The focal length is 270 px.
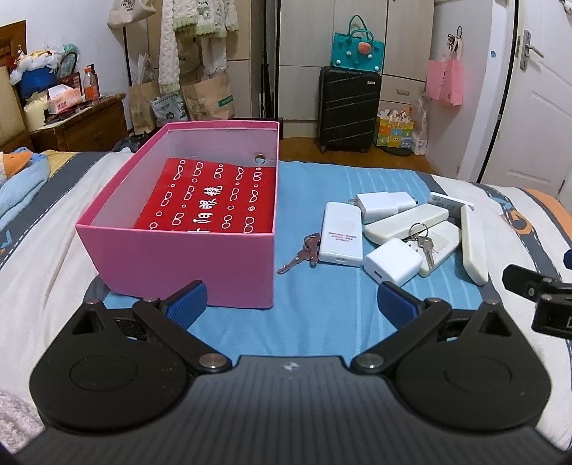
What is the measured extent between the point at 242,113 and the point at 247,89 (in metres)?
0.177

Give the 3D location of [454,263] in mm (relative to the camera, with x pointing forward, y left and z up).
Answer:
(328, -234, -58)

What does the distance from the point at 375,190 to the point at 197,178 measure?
322 mm

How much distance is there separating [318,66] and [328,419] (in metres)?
1.775

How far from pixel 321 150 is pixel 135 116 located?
1.236 meters

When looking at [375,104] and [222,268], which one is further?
[375,104]

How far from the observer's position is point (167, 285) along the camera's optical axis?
26.2 centimetres

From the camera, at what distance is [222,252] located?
23.0cm

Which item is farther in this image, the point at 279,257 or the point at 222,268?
the point at 279,257

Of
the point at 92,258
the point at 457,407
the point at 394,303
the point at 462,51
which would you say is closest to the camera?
the point at 457,407

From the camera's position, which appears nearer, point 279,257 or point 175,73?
point 279,257

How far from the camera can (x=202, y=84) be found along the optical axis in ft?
4.266

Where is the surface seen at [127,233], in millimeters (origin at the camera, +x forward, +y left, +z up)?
(217, 152, -10)

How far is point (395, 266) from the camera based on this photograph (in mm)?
297

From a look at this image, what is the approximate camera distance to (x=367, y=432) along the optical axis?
38 mm

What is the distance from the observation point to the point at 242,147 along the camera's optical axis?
1.543 ft

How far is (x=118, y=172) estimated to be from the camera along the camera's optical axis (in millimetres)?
297

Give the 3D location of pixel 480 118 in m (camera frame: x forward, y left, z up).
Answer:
(1.062, -0.987, 0.538)

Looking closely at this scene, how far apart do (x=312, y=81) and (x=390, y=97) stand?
0.555m

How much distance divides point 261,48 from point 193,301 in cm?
196.0

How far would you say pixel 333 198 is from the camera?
462 millimetres

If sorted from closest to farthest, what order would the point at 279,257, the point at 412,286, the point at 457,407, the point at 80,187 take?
the point at 457,407 → the point at 412,286 → the point at 279,257 → the point at 80,187

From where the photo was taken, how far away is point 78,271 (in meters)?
0.303
